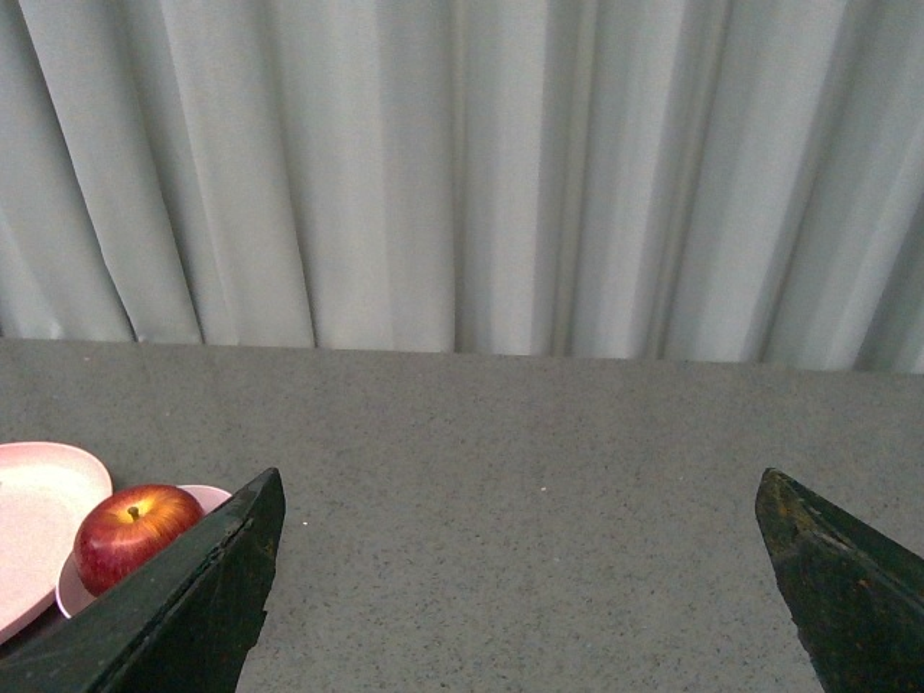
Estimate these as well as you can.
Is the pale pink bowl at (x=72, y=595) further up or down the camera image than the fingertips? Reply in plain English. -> The pale pink bowl at (x=72, y=595) is further down in the camera image.
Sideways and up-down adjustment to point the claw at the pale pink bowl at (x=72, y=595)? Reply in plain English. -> For a straight-on approach to the pale pink bowl at (x=72, y=595), shift the end effector 0.269 meters left and 0.260 meters down.
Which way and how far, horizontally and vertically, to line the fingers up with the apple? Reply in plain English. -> The horizontal and vertical correction to target the apple is 0.217 meters left and 0.206 meters down.
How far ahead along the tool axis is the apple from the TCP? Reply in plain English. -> Projected onto the approach axis, the distance from the fingertips to the apple comes to 0.188 meters.
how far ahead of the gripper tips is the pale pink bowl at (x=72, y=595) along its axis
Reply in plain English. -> The axial distance from the jaws to the pale pink bowl at (x=72, y=595) is 0.171 meters.
